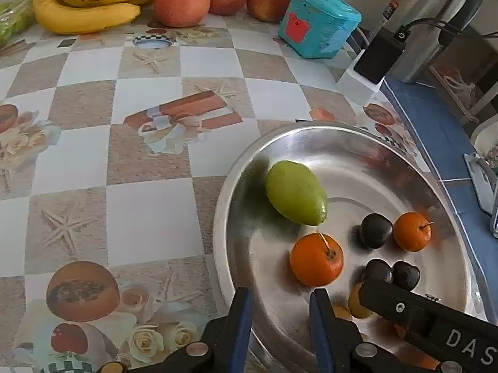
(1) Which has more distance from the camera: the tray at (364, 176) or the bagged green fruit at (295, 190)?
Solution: The tray is farther.
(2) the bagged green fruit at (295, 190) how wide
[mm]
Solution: That'd be about 36mm.
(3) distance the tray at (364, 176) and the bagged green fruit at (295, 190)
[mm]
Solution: They're about 102mm apart.
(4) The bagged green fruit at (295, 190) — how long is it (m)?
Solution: 0.052m.
